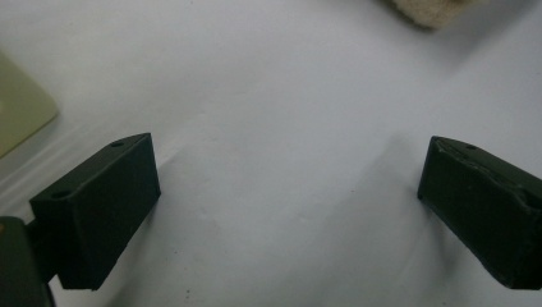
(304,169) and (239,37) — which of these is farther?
(239,37)

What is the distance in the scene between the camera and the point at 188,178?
3.88 inches

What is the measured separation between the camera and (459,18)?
13.9 centimetres

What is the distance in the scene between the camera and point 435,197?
8.0 cm

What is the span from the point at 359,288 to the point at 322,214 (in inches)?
0.98

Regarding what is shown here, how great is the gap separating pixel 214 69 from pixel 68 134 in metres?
0.06

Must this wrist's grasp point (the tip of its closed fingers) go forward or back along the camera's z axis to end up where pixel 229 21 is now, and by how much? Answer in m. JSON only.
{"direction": "forward", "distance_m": 0.020}

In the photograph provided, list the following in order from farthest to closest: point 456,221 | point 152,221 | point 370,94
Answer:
point 370,94
point 152,221
point 456,221

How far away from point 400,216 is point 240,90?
7.7cm

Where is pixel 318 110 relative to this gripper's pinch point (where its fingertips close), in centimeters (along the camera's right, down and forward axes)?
(0.9, -1.9, 0.0)

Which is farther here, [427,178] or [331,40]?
[331,40]

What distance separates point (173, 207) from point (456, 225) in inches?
3.34

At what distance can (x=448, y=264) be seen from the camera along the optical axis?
8.9 centimetres

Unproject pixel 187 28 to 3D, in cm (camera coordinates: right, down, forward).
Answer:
(-3.9, -5.8, 12.8)

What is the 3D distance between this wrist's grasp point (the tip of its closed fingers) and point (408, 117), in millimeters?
49

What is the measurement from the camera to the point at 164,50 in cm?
12.2

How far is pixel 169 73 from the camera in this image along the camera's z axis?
11.7 cm

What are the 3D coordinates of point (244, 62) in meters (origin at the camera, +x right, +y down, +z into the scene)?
(-0.012, -0.040, 0.121)

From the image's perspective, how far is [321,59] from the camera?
0.405 feet

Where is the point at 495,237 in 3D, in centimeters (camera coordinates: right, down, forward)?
(4.8, 1.8, 6.0)

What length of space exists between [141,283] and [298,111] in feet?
0.26

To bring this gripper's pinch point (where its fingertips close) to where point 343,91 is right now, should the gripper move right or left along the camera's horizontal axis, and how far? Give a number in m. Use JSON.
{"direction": "right", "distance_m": 0.020}

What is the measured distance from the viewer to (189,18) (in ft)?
0.43

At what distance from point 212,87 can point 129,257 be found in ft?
0.23

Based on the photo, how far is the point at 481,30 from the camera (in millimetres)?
136

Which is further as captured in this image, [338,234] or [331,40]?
[331,40]

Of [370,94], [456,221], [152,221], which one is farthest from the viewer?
[370,94]
